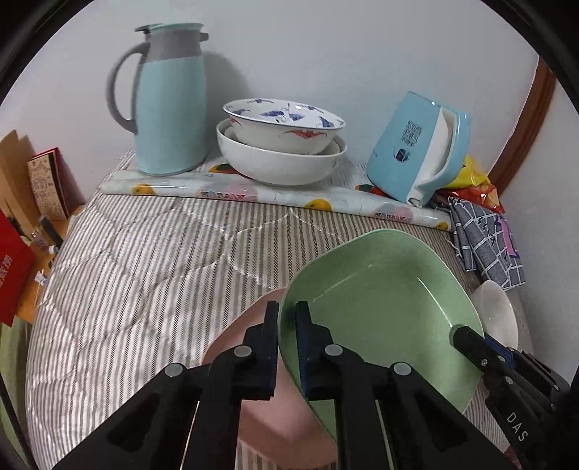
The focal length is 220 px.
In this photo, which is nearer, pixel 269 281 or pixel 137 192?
pixel 269 281

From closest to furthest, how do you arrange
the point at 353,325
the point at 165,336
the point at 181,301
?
the point at 353,325
the point at 165,336
the point at 181,301

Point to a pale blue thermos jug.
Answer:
[170,101]

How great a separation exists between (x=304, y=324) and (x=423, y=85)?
1.682 ft

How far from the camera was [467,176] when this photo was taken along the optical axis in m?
0.356

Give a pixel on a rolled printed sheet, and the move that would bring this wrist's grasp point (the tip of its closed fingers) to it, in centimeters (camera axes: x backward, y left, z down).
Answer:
(253, 193), offset (-14.8, 4.2, -11.0)

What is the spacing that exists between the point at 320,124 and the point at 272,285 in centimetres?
28.0

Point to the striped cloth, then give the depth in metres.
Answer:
(145, 270), 0.207 metres

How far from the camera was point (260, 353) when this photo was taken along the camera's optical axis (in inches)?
3.17

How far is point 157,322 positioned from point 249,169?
205 millimetres

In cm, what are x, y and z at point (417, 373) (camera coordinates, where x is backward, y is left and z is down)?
(-6.1, -4.7, 4.4)

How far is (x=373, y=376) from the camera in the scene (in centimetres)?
6.7

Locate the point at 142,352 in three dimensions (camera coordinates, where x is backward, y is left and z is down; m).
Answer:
(-0.158, 0.131, 0.092)

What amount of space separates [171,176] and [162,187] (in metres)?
0.044

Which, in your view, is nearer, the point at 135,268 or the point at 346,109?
the point at 135,268

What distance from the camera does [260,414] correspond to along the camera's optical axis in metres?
0.148

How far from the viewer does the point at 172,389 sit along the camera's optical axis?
57 millimetres

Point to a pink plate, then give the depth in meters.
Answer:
(283, 419), 0.148 meters

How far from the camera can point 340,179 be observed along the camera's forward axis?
0.375m

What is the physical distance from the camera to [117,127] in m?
0.320

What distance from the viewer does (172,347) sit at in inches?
6.65
